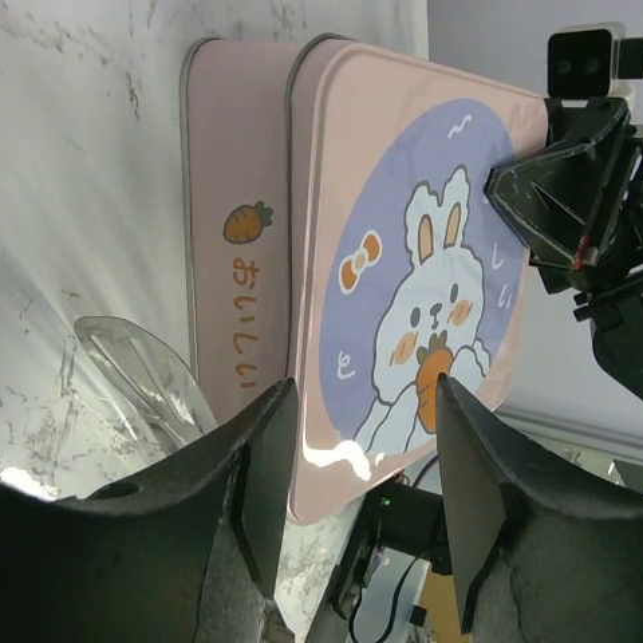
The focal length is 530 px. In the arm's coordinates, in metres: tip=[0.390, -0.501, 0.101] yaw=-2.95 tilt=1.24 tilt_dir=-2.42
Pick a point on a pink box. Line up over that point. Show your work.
Pink box: at (359, 271)
Going straight down, the gripper lands at: (139, 346)
Error right in the picture ~ 0.046 m
Error up in the picture ~ 0.021 m
Picture right, in the arm's axes = (cos(yaw), sin(yaw)) = (cos(-2.95), sin(-2.95)) = (-0.982, -0.190)
Picture up, in the arm's axes = (-sin(yaw), cos(yaw)) = (0.190, -0.982)
Move = error right * picture right + error up * picture up = 0.046 * (-0.982, -0.190) + 0.021 * (0.190, -0.982) = (-0.041, -0.029) m
New position = tip + move = (0.390, -0.501) + (-0.041, -0.029) = (0.349, -0.530) m
Length of the move = sqrt((-0.041)**2 + (-0.029)**2) = 0.050 m
Lined up already (within 0.02 m)? 0.050 >= 0.02, so no
